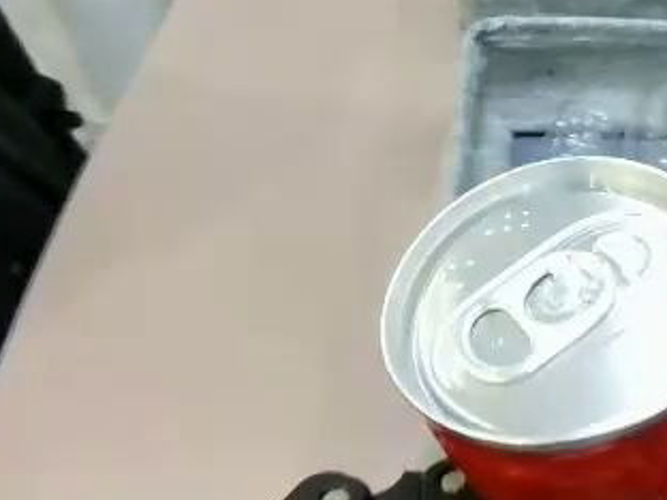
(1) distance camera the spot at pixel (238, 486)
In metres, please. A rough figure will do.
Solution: Roughly 0.45 m from the viewpoint.
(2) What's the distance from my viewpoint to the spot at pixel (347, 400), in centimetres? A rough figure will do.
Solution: Its depth is about 47 cm.
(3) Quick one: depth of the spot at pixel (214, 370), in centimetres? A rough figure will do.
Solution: About 51 cm.
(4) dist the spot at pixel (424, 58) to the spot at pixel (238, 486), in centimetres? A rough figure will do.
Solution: Roughly 40 cm.
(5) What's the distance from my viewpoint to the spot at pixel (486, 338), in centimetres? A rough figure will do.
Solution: Looks like 10 cm.
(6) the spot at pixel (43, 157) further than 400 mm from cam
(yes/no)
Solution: Yes.
